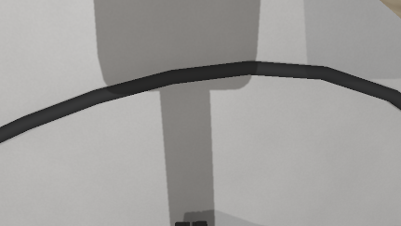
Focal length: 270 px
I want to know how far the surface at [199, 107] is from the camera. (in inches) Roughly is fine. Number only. 4
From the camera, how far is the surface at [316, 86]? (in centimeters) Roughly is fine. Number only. 11
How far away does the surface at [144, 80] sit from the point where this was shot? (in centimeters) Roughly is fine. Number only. 9
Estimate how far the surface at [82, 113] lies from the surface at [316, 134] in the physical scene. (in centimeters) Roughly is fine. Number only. 9
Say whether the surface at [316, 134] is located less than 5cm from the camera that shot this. nope
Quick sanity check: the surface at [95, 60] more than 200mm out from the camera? nope
